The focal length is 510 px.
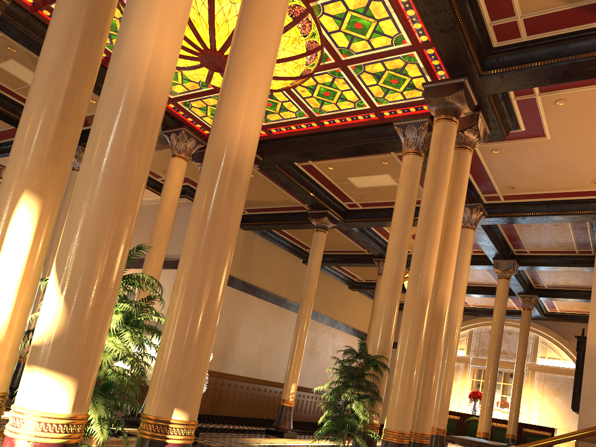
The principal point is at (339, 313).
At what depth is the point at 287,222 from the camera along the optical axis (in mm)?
14908

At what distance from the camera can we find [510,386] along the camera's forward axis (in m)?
22.4

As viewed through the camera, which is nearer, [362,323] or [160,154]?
[160,154]

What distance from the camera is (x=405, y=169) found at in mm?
8377

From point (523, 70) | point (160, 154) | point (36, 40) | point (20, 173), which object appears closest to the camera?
point (20, 173)

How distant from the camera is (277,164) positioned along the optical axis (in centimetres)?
1099

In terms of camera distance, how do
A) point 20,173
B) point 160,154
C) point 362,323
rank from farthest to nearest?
point 362,323 > point 160,154 > point 20,173

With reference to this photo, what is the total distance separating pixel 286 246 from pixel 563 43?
1223 centimetres

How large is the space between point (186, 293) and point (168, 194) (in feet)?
24.3

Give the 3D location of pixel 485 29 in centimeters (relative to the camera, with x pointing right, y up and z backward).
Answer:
(187, 369, -658)

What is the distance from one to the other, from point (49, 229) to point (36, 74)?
1.01 meters

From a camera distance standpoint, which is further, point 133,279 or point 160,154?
point 160,154

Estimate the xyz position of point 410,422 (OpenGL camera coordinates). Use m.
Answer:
(0.98, -1.44, -6.67)

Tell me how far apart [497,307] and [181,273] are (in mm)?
12594

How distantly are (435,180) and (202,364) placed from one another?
4.90 meters

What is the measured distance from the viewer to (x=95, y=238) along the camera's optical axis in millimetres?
2681

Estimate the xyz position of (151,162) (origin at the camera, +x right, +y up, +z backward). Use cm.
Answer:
(-111, 89, -296)

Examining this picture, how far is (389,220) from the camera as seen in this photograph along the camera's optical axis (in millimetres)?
13243

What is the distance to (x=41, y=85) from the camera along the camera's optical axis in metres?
3.25

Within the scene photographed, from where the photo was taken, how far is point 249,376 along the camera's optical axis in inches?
674

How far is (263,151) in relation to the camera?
10664 millimetres

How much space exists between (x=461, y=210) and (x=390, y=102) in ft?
7.65

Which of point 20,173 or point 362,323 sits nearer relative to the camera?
point 20,173
